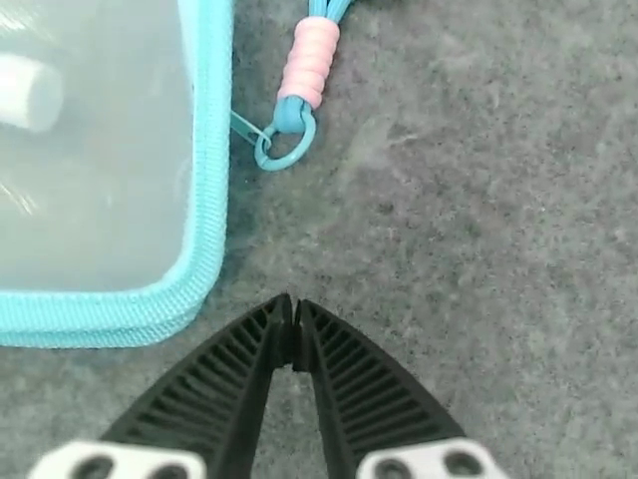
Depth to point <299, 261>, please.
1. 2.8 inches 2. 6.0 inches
2
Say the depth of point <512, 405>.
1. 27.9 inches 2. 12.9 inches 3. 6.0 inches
3
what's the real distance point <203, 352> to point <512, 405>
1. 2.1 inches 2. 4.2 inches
2
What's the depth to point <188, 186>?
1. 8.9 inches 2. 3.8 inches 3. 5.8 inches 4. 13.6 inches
3
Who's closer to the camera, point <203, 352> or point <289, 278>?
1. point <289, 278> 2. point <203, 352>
2
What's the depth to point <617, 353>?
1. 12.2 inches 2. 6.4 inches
2
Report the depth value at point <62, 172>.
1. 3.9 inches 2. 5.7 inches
2
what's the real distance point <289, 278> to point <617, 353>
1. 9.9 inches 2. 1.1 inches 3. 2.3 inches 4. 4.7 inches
4
